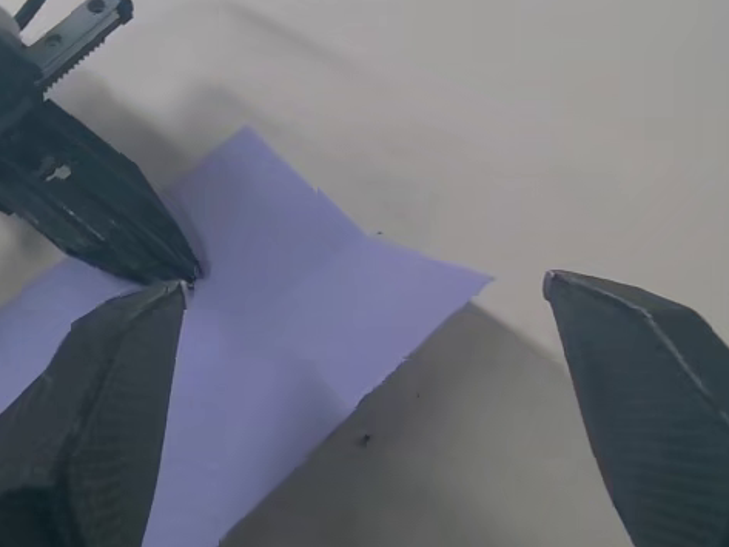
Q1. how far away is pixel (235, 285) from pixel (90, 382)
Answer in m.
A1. Looks like 0.108 m.

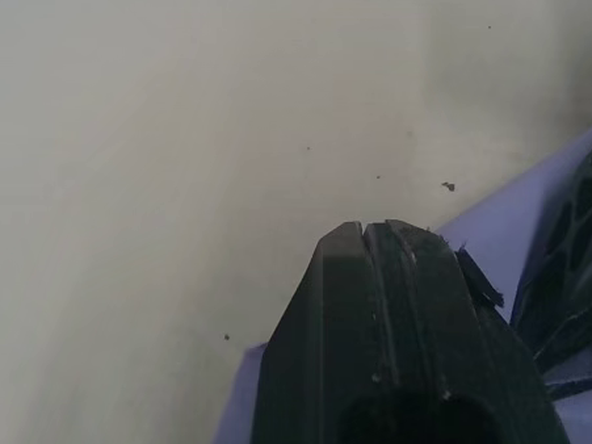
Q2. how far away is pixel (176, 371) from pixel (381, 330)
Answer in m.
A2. Looks like 0.063 m.

